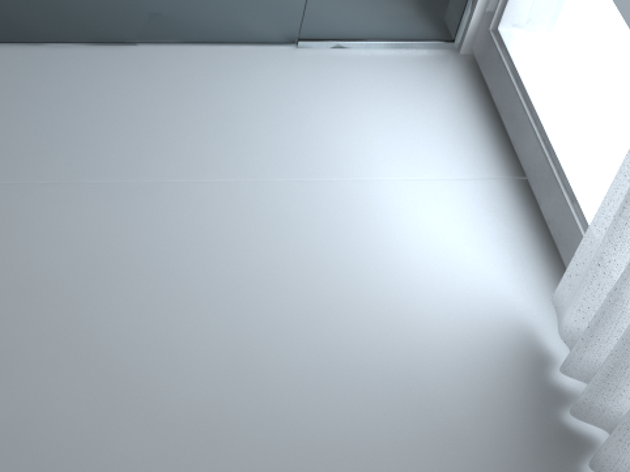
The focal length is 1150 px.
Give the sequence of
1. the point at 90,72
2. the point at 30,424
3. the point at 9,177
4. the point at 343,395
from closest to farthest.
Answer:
1. the point at 30,424
2. the point at 343,395
3. the point at 9,177
4. the point at 90,72

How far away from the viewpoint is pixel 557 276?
1988 millimetres

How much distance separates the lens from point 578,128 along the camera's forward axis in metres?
2.05

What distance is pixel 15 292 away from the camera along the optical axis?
1757 millimetres

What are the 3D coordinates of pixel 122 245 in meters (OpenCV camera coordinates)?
(-0.31, 0.02, 1.86)

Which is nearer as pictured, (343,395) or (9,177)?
(343,395)

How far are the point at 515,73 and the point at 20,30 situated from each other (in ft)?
3.03

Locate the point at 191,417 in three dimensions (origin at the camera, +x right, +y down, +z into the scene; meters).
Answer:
(-0.18, 0.26, 1.67)

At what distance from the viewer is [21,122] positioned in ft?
6.55

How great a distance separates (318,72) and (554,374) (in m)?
0.74

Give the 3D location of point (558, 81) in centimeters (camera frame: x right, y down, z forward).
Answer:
(43, -28, 211)

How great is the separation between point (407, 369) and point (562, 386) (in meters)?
0.24

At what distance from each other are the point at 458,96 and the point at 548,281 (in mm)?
453

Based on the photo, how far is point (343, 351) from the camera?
1804 millimetres

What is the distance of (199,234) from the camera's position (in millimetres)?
1902

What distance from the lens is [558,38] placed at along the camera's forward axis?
210 centimetres

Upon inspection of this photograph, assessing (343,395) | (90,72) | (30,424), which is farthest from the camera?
(90,72)

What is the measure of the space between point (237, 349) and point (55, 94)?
63cm

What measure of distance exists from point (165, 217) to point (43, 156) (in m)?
0.25

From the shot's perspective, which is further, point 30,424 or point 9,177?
point 9,177

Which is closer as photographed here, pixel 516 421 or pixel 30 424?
pixel 30 424

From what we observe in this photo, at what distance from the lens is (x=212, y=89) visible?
7.03 ft

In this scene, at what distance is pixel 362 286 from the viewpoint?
6.22ft
